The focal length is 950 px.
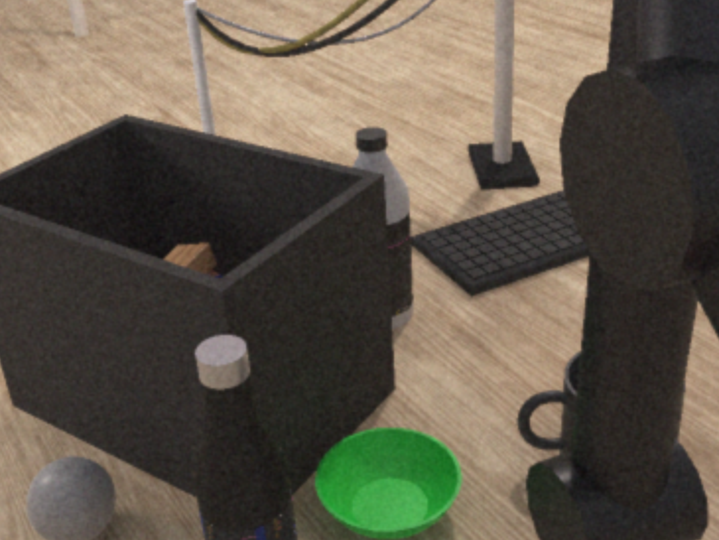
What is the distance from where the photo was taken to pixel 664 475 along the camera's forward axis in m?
0.576

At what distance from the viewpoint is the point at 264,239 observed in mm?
875

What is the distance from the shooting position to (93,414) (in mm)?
817

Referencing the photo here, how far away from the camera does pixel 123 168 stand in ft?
3.031

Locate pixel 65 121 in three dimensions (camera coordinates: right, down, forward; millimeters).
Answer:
(-470, -239, 1519)

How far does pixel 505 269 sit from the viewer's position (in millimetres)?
1027

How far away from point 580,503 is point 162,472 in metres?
0.370

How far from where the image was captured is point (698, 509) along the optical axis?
0.589 meters

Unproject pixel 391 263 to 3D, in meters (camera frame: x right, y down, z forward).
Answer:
(0.031, -0.007, 0.930)

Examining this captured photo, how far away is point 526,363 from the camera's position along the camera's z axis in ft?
2.979

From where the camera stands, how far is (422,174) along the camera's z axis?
1.273 m
